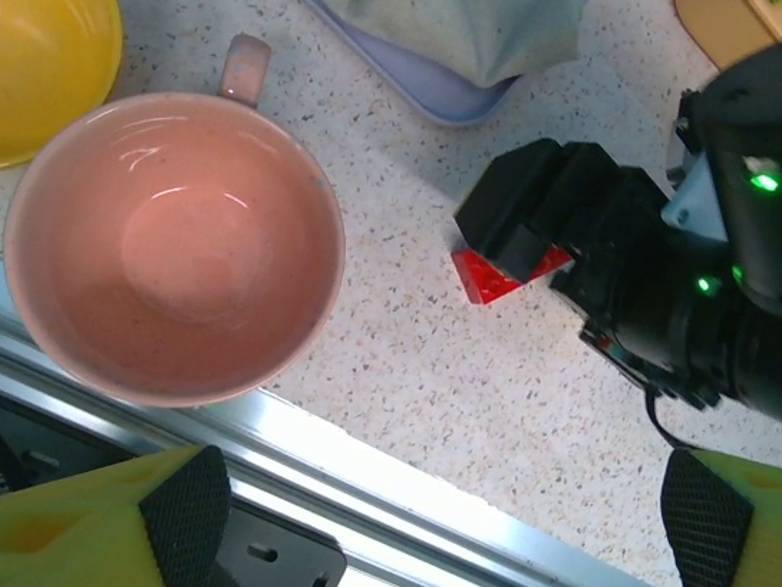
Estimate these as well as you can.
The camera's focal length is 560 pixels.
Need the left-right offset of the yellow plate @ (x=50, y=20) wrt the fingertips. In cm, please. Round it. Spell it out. Eighteen centimetres to the left
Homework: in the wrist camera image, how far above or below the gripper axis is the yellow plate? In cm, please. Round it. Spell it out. Six centimetres up
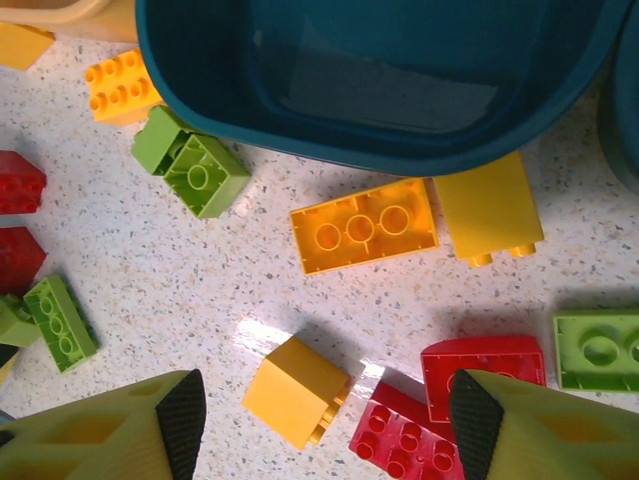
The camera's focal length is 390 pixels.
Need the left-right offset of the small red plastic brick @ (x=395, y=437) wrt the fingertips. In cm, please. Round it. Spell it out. Three centimetres to the right
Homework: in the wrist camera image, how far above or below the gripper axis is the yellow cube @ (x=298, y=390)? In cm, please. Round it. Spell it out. Seven centimetres down
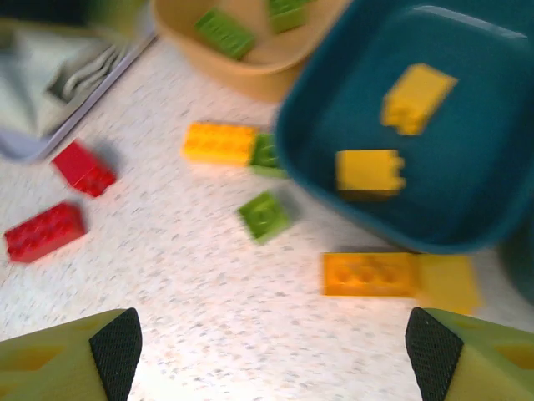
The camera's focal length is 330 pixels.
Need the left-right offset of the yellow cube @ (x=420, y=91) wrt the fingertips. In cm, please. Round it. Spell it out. Eleven centimetres to the right
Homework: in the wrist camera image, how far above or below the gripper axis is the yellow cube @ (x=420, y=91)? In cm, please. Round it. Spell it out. Four centimetres up
